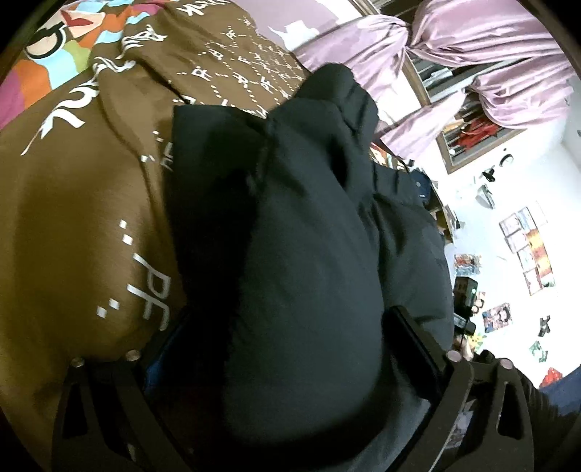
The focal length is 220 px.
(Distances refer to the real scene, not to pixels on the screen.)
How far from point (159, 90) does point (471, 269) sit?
8.753ft

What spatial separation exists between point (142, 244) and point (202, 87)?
21.8 cm

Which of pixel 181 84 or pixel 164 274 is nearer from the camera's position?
pixel 164 274

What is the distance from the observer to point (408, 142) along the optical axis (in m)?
1.18

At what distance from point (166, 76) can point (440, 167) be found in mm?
1986

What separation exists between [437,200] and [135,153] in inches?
68.12

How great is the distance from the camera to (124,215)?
0.11 meters

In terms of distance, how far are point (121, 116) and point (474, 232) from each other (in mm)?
2802

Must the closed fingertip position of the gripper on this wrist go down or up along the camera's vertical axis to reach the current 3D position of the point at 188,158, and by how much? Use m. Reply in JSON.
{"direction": "up", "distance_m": 0.094}

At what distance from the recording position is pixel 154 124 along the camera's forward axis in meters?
0.15

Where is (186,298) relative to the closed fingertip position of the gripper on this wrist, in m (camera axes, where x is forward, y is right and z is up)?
(-0.014, -0.061, 0.003)

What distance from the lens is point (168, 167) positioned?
14.2 centimetres

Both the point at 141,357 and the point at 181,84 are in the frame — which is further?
the point at 181,84

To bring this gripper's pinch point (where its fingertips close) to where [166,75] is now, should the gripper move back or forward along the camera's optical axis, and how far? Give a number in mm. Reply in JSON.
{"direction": "forward", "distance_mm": 37}

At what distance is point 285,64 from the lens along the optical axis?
63.9 cm

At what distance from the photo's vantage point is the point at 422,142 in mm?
1178

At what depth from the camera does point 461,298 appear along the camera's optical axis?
0.35 metres

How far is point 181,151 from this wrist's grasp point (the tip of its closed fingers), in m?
0.13

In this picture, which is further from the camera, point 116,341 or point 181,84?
point 181,84

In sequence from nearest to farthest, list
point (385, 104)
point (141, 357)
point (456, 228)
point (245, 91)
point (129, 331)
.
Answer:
point (141, 357), point (129, 331), point (245, 91), point (385, 104), point (456, 228)

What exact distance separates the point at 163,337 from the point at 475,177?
2.56 meters

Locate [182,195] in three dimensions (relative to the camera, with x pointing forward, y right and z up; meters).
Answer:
(0.130, -0.072, 0.031)

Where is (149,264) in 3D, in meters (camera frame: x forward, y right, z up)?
(0.108, -0.082, -0.012)

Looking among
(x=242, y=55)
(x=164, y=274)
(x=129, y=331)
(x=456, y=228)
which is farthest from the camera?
(x=456, y=228)

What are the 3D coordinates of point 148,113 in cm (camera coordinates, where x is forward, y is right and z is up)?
(14.7, -13.5, 12.2)

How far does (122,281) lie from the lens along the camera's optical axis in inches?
3.59

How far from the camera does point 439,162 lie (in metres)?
1.44
